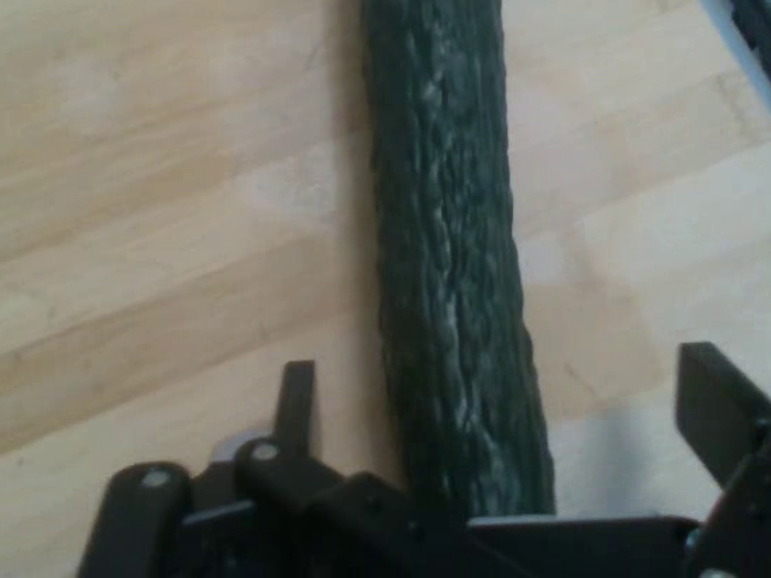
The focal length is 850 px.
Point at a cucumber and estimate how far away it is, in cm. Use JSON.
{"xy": [460, 374], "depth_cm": 18.5}
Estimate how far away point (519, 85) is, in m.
0.243
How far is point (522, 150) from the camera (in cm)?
23.7
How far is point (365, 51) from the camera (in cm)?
21.8
